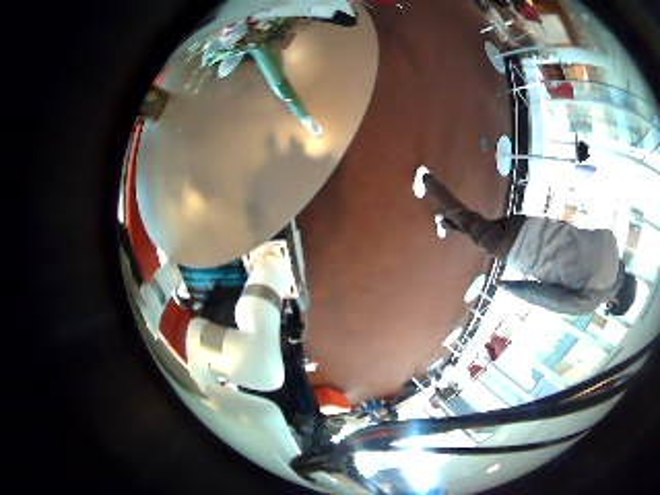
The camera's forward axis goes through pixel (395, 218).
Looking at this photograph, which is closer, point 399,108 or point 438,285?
point 399,108

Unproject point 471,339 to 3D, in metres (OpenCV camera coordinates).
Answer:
(1.706, 2.761, 2.712)

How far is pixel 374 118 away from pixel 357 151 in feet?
0.977

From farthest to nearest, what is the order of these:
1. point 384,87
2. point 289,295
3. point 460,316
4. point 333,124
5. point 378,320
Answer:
1. point 460,316
2. point 378,320
3. point 384,87
4. point 289,295
5. point 333,124

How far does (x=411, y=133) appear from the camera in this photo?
1.232 meters

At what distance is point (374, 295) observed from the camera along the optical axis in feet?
4.857

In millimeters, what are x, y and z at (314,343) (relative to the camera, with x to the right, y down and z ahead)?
(-914, 1405, 1289)

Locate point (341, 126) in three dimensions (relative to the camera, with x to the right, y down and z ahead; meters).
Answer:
(-0.114, -0.190, 0.283)

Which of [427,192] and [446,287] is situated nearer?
[427,192]

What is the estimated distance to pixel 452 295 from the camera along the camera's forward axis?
87.04 inches

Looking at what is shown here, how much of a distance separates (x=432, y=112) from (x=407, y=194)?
2.729 feet

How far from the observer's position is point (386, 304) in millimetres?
1591

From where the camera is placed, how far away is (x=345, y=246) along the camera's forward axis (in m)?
1.213

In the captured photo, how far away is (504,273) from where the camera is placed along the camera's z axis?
2.253 meters

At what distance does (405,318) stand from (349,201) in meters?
1.672

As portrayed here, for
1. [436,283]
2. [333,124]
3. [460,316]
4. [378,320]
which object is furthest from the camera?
[460,316]

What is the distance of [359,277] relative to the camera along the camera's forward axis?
1347 millimetres

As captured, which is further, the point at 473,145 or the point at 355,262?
the point at 473,145

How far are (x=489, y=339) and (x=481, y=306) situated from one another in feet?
2.327

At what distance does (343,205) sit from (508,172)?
2.466m

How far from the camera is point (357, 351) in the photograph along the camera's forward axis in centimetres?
160.4

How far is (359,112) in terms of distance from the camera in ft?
0.952

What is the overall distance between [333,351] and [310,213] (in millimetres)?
1727
